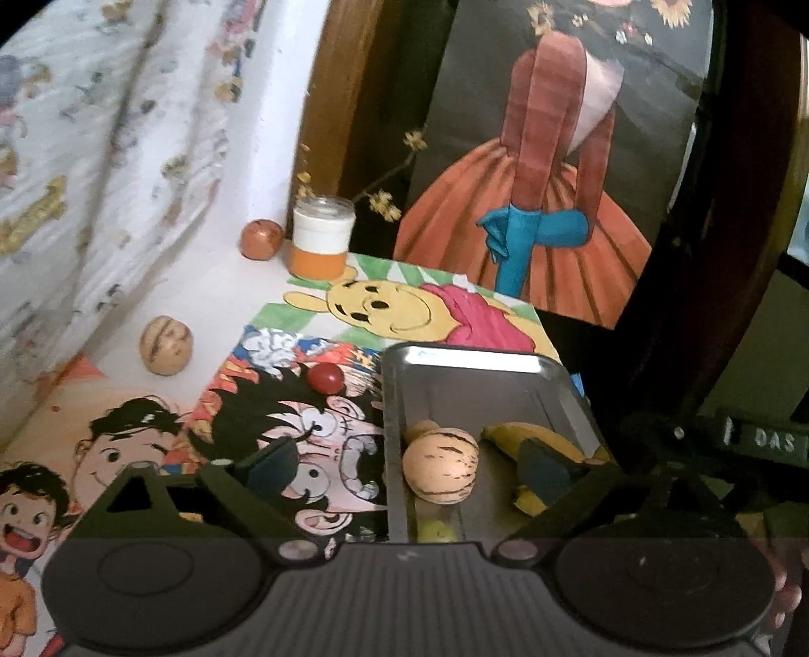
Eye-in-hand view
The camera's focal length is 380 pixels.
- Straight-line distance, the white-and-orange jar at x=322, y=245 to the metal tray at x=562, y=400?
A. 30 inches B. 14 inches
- B.
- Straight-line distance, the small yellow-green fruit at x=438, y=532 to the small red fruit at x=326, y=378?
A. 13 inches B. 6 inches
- B.
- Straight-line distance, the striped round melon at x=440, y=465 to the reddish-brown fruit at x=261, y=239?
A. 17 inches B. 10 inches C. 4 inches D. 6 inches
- A.
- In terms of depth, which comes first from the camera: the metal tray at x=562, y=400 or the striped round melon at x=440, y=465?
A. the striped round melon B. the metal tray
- A.
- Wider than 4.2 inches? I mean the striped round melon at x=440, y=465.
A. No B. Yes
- A.
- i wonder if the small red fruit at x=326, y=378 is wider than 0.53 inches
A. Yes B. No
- A.
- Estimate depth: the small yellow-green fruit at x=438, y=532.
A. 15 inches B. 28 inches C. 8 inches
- C.
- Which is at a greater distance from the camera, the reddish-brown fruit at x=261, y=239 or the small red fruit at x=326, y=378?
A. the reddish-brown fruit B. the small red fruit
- A.
